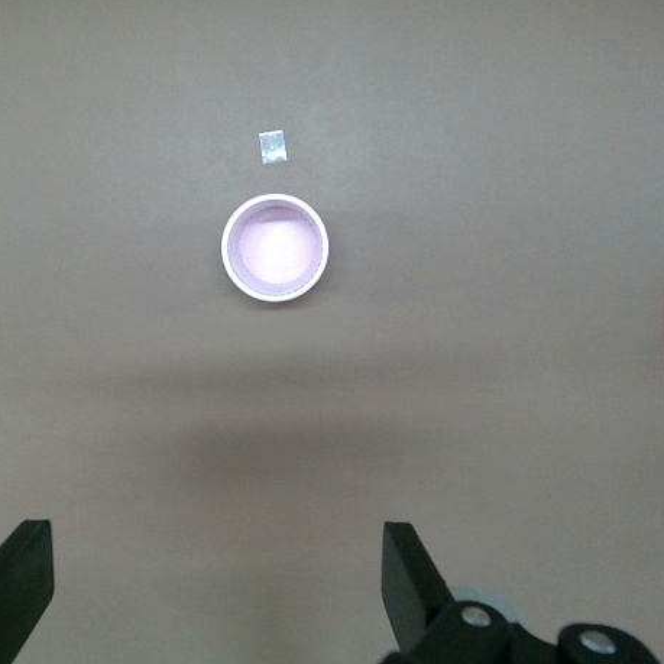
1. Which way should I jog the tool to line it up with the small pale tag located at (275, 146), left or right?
right
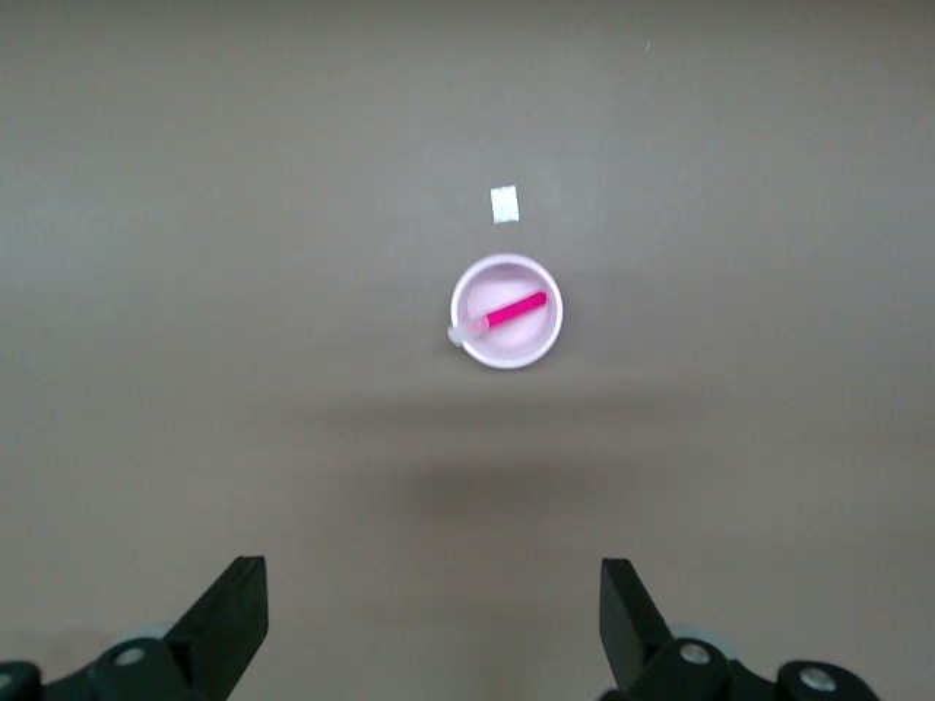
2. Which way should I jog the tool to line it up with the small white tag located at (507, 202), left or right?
right
